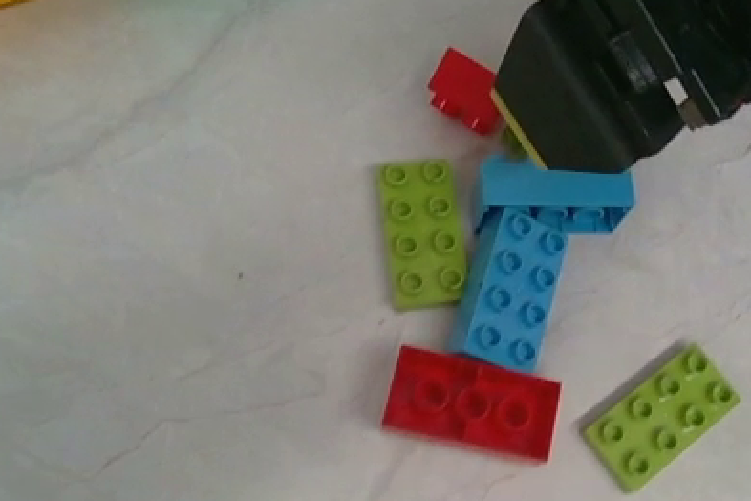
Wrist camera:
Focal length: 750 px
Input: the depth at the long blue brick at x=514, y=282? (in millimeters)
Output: About 298 mm
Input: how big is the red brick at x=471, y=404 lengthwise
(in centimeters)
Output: About 6.4 cm
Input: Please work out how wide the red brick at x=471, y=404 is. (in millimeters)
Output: About 33 mm
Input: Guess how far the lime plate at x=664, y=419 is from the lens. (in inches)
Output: About 12.1 in
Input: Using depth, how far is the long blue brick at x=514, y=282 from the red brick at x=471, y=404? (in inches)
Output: About 2.0 in
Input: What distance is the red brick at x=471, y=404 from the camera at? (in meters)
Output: About 0.285 m
